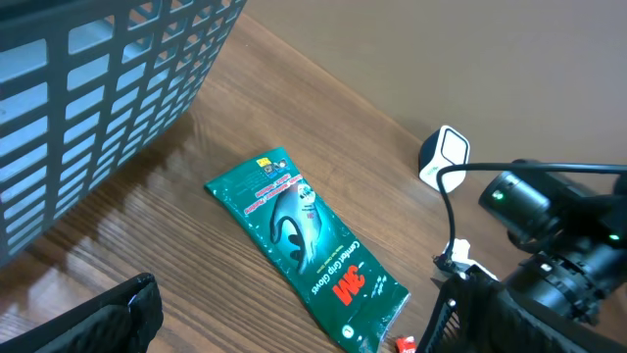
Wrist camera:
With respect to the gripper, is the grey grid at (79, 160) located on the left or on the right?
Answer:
Pretty sure it's left.
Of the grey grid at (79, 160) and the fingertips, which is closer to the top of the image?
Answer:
The grey grid at (79, 160) is nearer the top of the image than the fingertips.
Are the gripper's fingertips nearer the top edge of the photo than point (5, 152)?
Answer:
No.
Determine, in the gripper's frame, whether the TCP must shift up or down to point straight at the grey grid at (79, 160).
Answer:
The gripper should go down.
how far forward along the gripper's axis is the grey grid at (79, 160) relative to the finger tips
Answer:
About 0.153 m along the axis.
